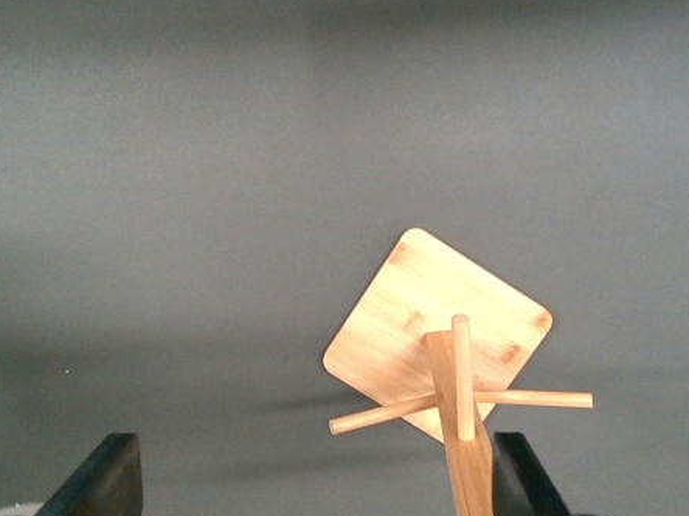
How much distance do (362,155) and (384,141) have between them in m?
0.024

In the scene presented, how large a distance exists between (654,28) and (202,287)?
1.558ft

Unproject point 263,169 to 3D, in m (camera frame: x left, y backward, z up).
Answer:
(0.076, -0.561, 0.083)

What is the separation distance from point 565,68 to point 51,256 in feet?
1.694

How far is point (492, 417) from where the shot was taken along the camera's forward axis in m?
0.581

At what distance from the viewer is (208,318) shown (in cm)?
58.6

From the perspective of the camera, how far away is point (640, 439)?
0.575 m

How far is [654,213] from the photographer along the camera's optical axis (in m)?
0.543

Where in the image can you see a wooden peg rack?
[457,380]

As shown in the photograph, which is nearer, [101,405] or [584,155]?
[584,155]

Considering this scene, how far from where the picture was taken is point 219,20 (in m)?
0.544

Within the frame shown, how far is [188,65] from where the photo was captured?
0.552m

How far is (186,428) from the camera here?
1.983ft

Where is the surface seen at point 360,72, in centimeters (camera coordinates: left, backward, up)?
(-1.5, -54.2, 17.0)

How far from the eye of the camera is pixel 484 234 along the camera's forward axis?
1.824ft

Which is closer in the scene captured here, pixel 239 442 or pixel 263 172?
pixel 263 172

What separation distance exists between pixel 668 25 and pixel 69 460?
0.710 meters

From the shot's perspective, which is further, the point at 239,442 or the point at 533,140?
the point at 239,442
